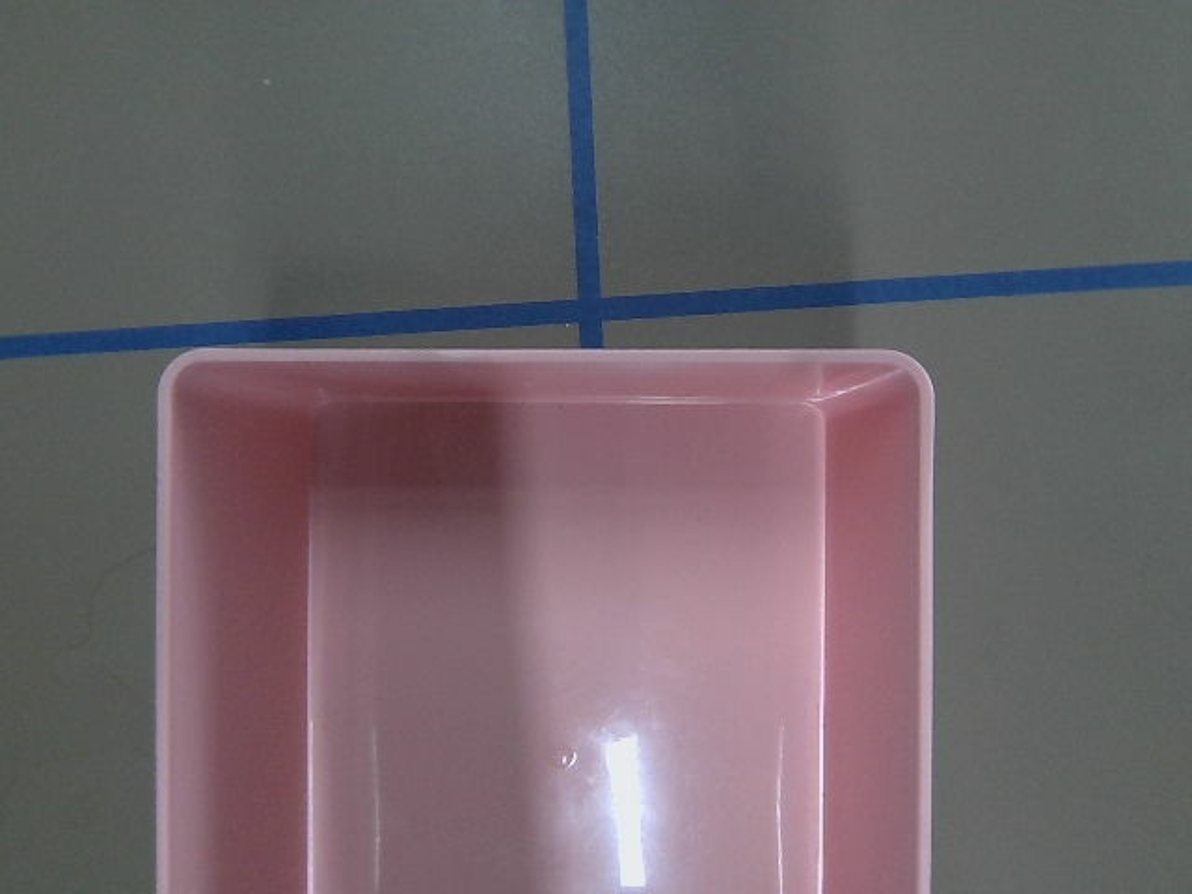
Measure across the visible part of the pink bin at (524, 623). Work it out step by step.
Physical size ≈ 24.4 cm
Opposite edges: (159, 622), (930, 622)
Size in the image = 930 - 159 = 771 px
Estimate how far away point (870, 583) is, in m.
0.31
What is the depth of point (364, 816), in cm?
37.2
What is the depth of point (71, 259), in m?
0.38
